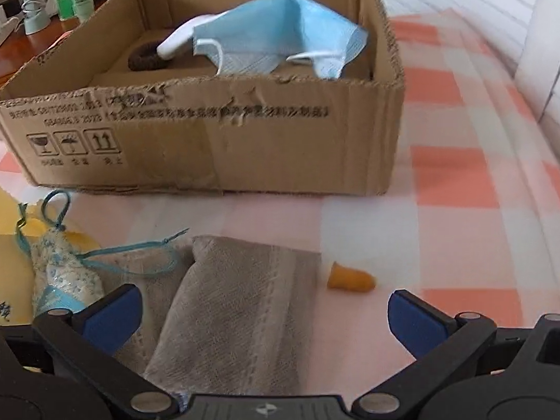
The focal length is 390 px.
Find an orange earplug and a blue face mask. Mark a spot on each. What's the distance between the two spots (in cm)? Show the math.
Orange earplug: at (350, 279), depth ≈ 18.6 cm
Blue face mask: at (263, 33), depth ≈ 28.1 cm
Gap across the image ≈ 17.5 cm
Depth gap = 28.1 − 18.6 = 9.5 cm
Distance = √(gap across the image² + depth gap²) = √(17.5² + 9.5²) = 19.9 cm
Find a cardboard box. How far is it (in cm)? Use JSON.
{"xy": [81, 122], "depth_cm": 20.0}
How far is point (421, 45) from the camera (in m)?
0.356
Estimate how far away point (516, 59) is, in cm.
35.8
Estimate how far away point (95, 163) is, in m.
0.225
